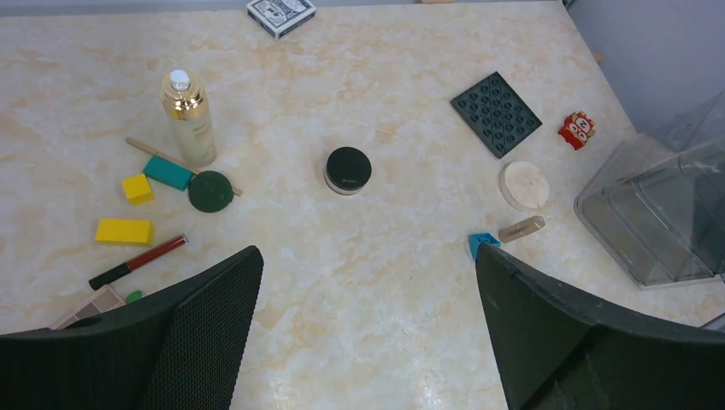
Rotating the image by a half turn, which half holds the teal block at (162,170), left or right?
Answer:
right
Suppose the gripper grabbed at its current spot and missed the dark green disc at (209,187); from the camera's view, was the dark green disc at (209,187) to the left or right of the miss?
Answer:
left
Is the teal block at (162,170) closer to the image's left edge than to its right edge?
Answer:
yes
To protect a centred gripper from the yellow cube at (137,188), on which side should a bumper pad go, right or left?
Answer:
left
